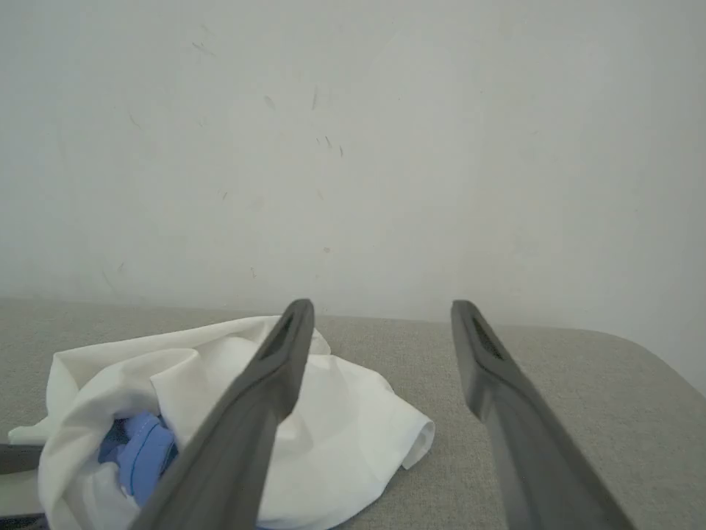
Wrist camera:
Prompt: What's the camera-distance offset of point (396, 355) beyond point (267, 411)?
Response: 30.5 centimeters

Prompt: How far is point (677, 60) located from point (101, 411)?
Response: 68.1 centimeters

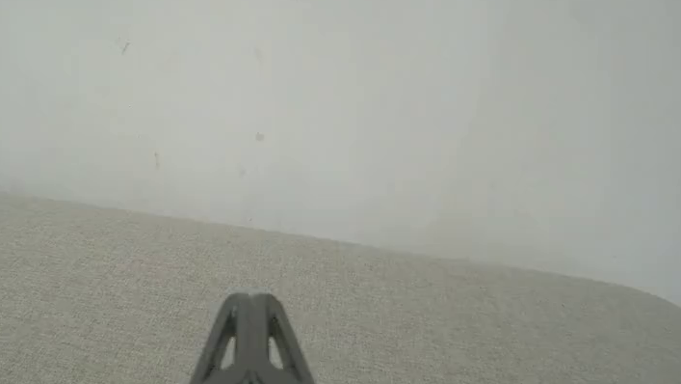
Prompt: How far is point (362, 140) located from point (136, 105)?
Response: 26.2 centimeters

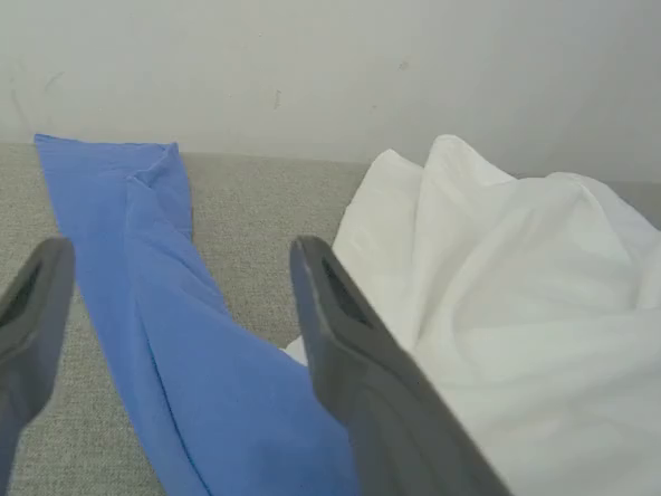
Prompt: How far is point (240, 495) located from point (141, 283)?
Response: 9.1 centimeters

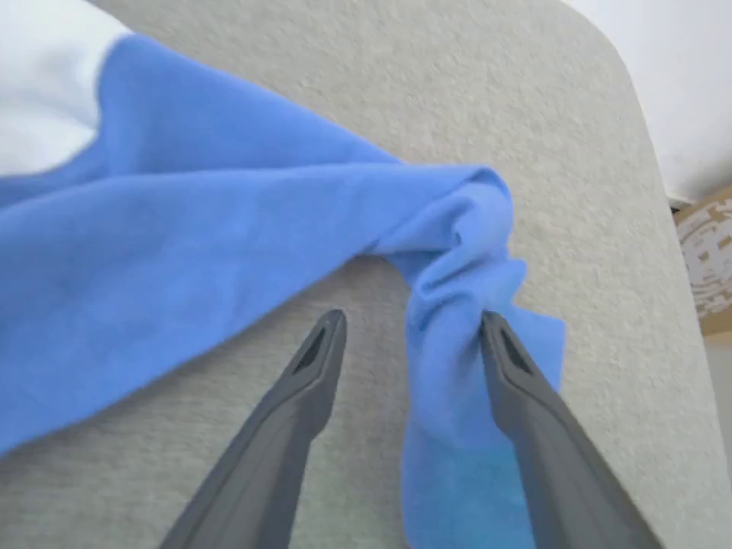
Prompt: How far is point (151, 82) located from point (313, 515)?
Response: 13.2 centimeters

